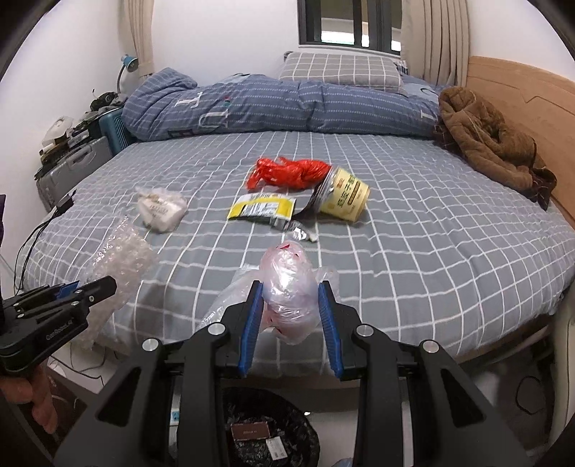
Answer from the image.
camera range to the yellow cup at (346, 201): 31.9 cm
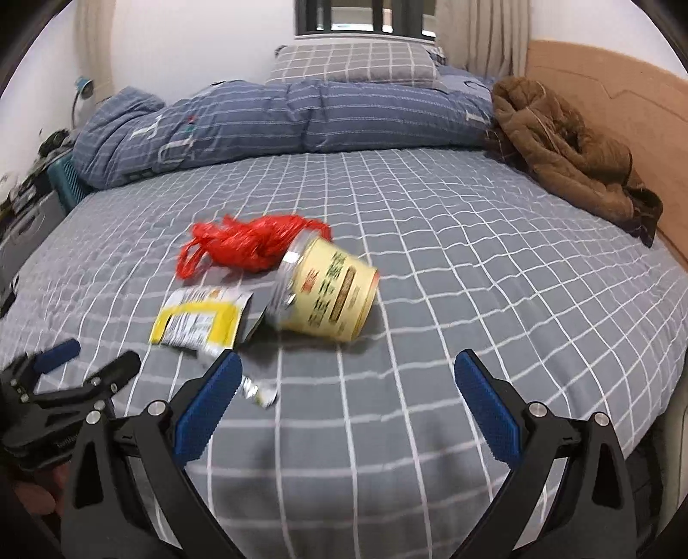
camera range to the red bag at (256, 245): 25.9 cm
